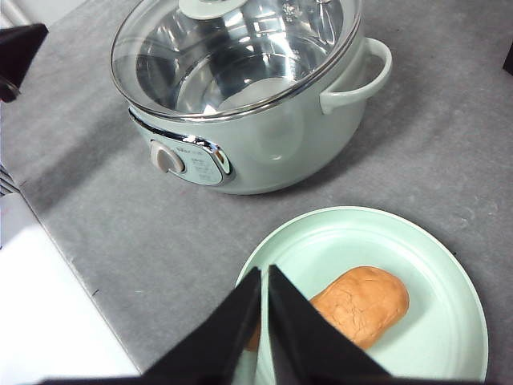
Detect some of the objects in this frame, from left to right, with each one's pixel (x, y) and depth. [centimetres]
- glass pot lid: [256, 54], 44.8 cm
- brown bread roll: [363, 302], 26.1 cm
- light green plate: [442, 334], 28.9 cm

